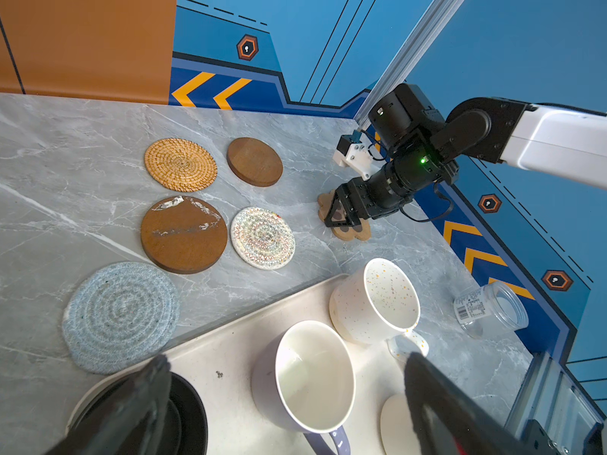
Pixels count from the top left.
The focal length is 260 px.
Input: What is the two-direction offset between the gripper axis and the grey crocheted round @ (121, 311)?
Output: left: 17 cm, down: 11 cm
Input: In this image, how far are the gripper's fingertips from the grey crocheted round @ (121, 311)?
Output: 25 cm
